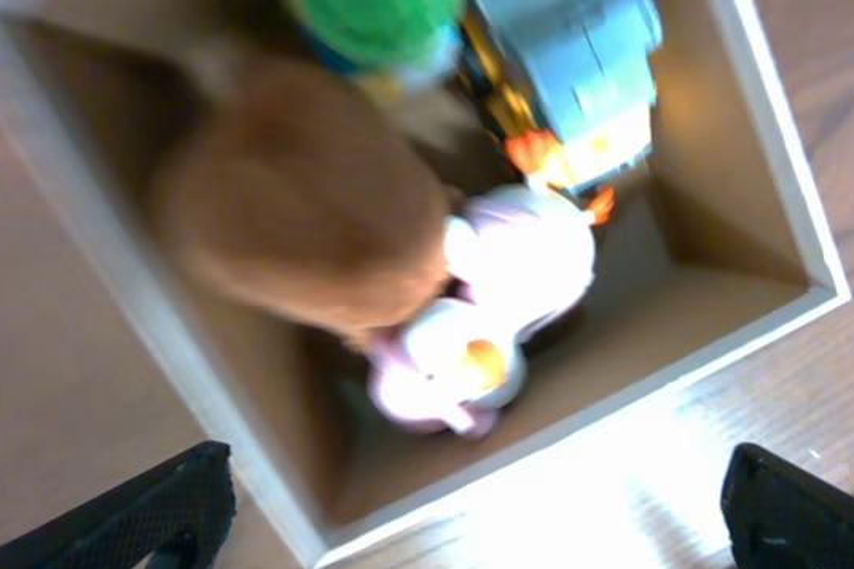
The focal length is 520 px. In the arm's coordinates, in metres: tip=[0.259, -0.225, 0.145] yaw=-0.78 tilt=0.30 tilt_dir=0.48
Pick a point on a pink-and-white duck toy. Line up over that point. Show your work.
Pink-and-white duck toy: at (446, 373)
Going straight down, the gripper lands at: (444, 343)
Gap right in the image: about 0.001 m
Gap up in the image: about -0.011 m
Image right, in the arm's axes = (cos(yaw), sin(yaw)) = (cos(-0.78), sin(-0.78)) = (0.711, -0.703)
Image up, in the arm's axes = (-sin(yaw), cos(yaw)) = (0.703, 0.711)
Move = gap right * image right + gap up * image up = 0.001 * (0.711, -0.703) + (-0.011) * (0.703, 0.711) = (-0.007, -0.009) m
Goal = tip + move = (0.259, -0.225) + (-0.007, -0.009) = (0.252, -0.234) m
Distance to move = sqrt((-0.007)^2 + (-0.009)^2) = 0.011 m
Lined up before moving (within 0.02 m)? 0.011 < 0.02, so yes
